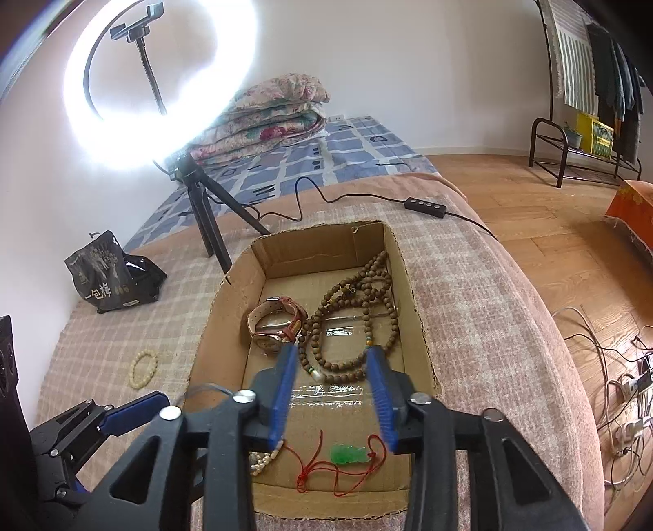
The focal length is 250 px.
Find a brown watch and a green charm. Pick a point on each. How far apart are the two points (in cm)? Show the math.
Brown watch: pixel (270, 342), depth ≈ 23.0 cm
Green charm: pixel (343, 454), depth ≈ 15.7 cm
Difference across the image ≈ 9.8 cm
Depth difference = 23.0 − 15.7 = 7.3 cm
Total distance = √(difference across the image² + depth difference²) = √(9.8² + 7.3²) = 12.2 cm
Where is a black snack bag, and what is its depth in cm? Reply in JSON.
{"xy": [112, 279], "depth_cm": 32.8}
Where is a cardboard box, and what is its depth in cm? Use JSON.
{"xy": [298, 264], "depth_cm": 30.7}
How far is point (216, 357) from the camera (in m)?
0.204
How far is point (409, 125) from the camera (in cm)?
129.5
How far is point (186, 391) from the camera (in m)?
0.160
